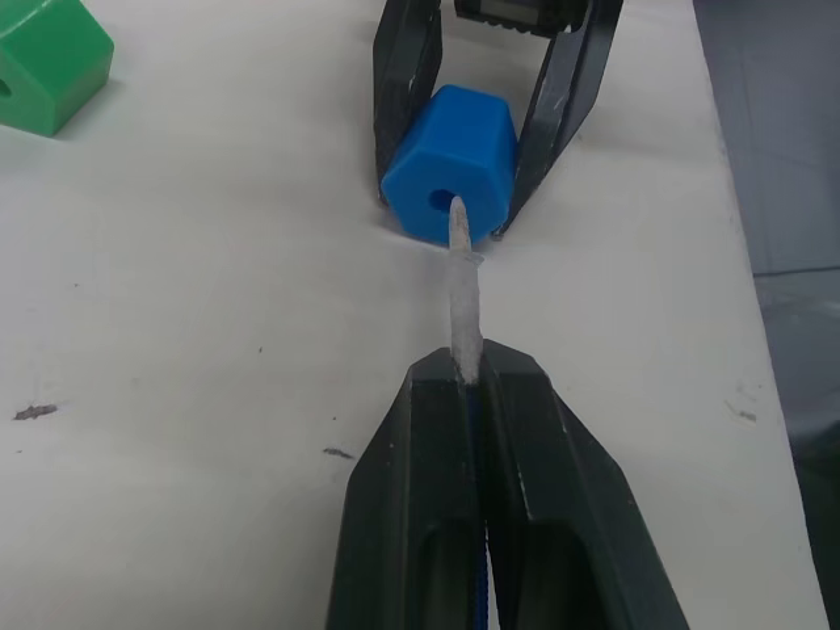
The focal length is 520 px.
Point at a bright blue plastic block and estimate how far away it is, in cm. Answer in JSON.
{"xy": [460, 147], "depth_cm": 12.0}
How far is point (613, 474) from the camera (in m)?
0.065
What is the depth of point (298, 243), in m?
0.134
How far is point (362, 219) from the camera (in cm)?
14.1
